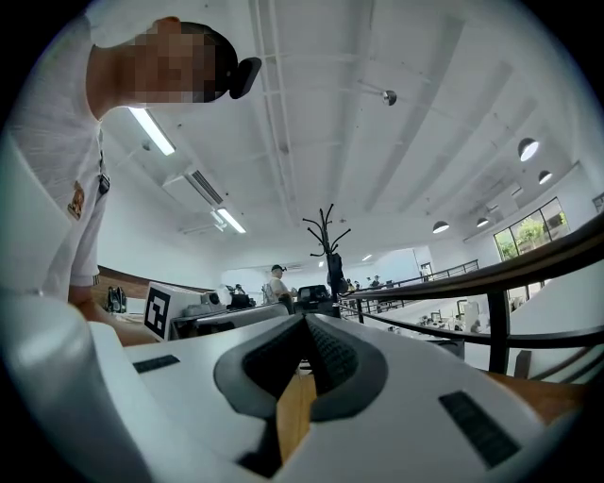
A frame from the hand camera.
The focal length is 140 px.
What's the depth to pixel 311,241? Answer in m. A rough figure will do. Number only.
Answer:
5.49
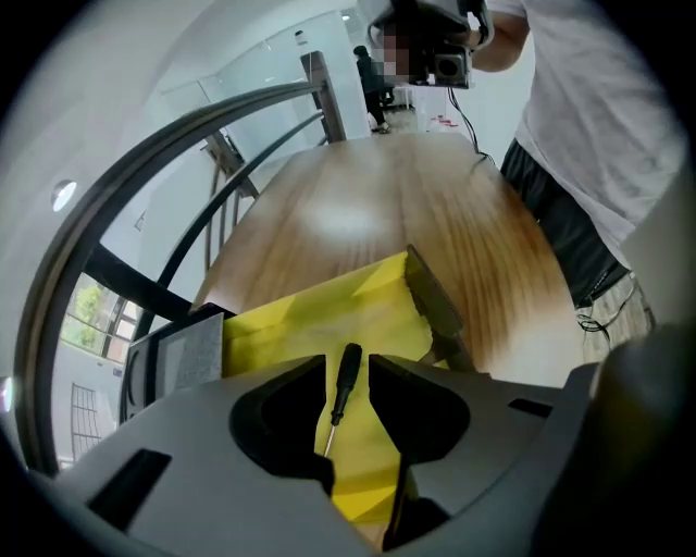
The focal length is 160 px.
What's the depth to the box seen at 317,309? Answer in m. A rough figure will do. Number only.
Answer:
0.18
